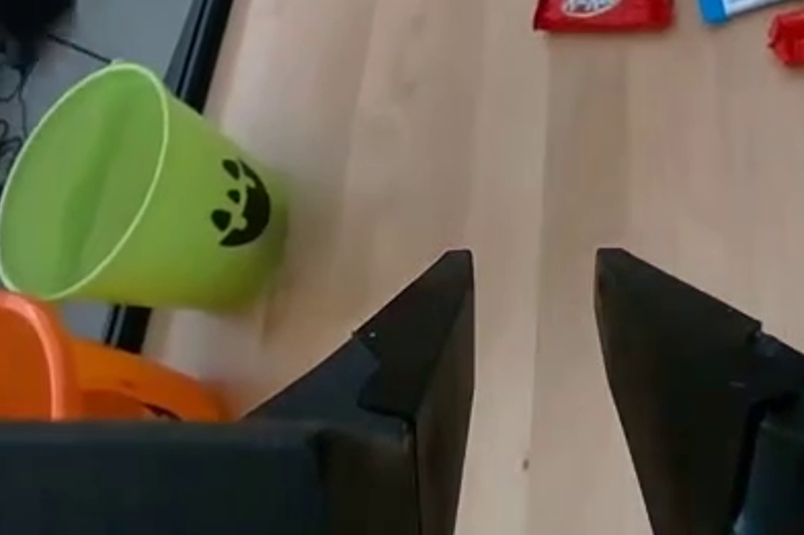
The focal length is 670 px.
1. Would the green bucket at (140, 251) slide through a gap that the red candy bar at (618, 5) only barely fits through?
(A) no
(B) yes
(A)
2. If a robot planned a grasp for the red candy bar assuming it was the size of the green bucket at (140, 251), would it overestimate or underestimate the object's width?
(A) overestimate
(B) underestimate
(A)
